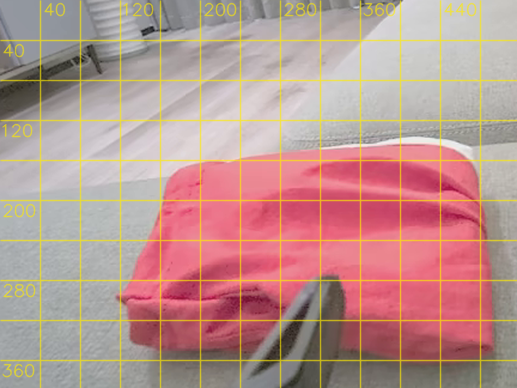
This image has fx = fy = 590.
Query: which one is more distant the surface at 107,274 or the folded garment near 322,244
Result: surface at 107,274
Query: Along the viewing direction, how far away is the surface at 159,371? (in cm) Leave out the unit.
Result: 28.0
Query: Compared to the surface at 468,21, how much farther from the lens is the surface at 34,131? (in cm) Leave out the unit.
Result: 164.1
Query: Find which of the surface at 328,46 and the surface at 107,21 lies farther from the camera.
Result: surface at 107,21
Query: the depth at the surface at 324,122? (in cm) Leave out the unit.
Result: 69.0
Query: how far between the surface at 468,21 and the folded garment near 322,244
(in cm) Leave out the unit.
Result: 73.8
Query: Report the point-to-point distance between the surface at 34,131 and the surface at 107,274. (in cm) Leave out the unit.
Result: 226.4
